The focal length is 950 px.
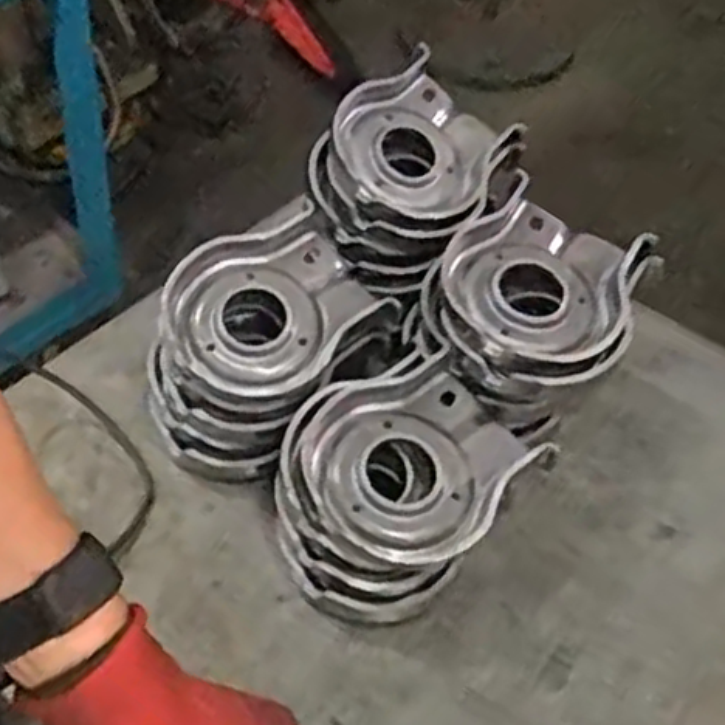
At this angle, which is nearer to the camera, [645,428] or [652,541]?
[652,541]

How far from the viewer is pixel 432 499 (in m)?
0.517

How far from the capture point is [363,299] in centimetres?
57.5

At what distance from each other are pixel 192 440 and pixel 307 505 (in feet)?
0.327

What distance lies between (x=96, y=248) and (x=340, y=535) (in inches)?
44.10

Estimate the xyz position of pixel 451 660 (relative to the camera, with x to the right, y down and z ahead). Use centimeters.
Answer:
(4.5, 15.3, 50.9)

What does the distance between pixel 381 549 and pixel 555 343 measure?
0.153m

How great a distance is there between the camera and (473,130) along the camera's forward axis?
2.173 feet

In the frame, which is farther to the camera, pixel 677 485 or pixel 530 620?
pixel 677 485

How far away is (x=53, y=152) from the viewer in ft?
6.018

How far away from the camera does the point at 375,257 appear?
0.615m

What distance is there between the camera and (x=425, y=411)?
547mm

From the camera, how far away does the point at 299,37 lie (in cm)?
227.5

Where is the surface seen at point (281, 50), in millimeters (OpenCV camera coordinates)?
(-188, -724, 2172)

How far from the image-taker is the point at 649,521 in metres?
0.587

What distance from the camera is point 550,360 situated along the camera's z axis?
530 mm

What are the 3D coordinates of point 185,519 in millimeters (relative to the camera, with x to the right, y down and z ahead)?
(-104, 92, 556)

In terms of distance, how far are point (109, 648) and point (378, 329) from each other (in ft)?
0.889

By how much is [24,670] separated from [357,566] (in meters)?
0.196

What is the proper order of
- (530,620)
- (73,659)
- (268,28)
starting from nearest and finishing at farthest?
(73,659) → (530,620) → (268,28)

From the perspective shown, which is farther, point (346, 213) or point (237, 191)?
point (237, 191)

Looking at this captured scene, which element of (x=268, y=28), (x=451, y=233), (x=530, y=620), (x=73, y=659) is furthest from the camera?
(x=268, y=28)

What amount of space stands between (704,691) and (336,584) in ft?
0.634
